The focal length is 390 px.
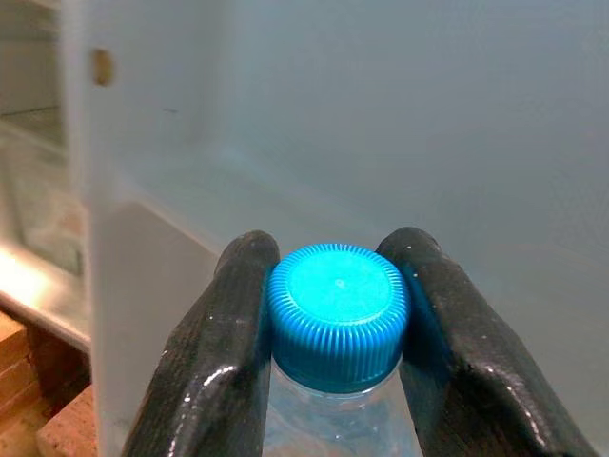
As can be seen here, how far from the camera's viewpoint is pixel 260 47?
0.614ft

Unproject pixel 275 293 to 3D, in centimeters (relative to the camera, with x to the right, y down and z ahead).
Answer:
(-0.5, 1.4, 7.5)

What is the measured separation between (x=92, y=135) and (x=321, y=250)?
0.15 m

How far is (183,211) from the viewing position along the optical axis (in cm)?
17.9

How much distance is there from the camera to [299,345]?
0.229 ft

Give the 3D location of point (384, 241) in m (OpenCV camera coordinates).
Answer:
(0.021, 0.004, 0.097)

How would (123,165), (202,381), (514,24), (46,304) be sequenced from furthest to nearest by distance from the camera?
1. (46,304)
2. (123,165)
3. (514,24)
4. (202,381)

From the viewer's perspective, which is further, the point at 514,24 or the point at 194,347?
the point at 514,24

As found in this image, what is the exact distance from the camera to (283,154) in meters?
0.20

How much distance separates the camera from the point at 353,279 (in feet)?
0.25

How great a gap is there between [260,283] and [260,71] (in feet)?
0.48

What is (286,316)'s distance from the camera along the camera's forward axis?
0.07 meters

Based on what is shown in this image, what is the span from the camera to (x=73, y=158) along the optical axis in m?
0.18

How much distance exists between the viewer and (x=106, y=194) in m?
0.20

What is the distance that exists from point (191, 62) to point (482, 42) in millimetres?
136

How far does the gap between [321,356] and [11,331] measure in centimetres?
69.0

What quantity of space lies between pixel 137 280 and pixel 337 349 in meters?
0.20

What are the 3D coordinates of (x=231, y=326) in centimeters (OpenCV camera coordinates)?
(-1.2, 1.7, 6.2)

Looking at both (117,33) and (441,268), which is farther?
(117,33)

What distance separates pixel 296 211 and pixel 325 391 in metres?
0.12

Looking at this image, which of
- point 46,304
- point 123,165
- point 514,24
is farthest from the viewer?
point 46,304

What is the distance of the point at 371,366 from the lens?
0.230 feet

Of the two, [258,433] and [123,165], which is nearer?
[258,433]
